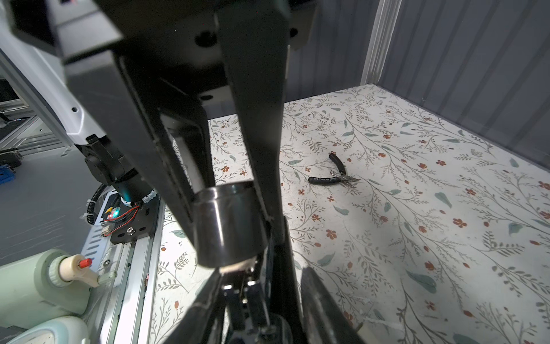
Taking depth into account, the black metal cup at (x=229, y=235) and the spot at (x=43, y=331) are 12.6 inches apart.
In this image, the depth of the black metal cup at (x=229, y=235) is roughly 2.5 inches.
Between the spot at (x=314, y=68) and the spot at (x=170, y=244), the nearer to the camera turns out to be the spot at (x=170, y=244).
Between the spot at (x=347, y=11) and the spot at (x=316, y=224), the greater distance from the camera belongs to the spot at (x=347, y=11).
Measured from the camera, the farther of the spot at (x=43, y=331) and the spot at (x=105, y=119) is the spot at (x=43, y=331).
Looking through the camera, the spot at (x=477, y=106) is about 18.5 inches away.
distance from the spot at (x=477, y=106) to the spot at (x=316, y=224) is roughly 20.2 inches
